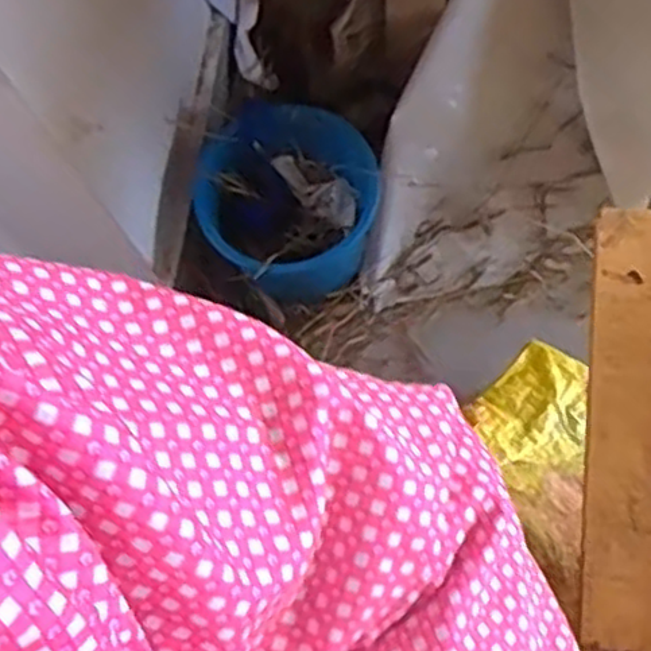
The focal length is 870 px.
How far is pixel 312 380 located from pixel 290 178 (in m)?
0.74

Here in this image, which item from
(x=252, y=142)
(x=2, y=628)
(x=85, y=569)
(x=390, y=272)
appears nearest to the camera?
(x=2, y=628)

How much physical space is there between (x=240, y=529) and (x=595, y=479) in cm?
26.2

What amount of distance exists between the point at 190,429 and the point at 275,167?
0.76 meters

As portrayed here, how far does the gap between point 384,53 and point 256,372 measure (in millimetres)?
883

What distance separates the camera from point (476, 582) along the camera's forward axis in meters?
0.28

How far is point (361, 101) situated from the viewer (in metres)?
1.07

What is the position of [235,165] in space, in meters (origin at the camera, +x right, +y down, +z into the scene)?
(-0.093, -0.168, 0.933)

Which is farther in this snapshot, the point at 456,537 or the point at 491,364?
the point at 491,364

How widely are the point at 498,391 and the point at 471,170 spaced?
284mm

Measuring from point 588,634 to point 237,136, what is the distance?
65.4 cm

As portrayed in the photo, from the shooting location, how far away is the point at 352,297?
101.6 cm

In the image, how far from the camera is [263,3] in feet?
3.45

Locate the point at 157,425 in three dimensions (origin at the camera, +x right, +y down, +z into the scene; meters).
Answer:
(-0.042, 0.025, 0.223)

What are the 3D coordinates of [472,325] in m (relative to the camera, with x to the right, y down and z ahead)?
(0.174, 0.000, 1.017)

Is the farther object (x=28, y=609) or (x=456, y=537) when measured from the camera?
(x=456, y=537)

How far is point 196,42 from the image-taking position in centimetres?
95.7

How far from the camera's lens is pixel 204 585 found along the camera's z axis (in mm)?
206

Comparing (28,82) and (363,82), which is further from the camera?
(363,82)

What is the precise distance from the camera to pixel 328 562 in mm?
261

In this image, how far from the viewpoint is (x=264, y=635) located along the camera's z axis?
0.26m

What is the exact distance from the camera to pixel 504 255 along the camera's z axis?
1030 millimetres

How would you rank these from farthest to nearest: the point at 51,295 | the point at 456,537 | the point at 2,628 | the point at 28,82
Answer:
the point at 28,82 → the point at 456,537 → the point at 51,295 → the point at 2,628
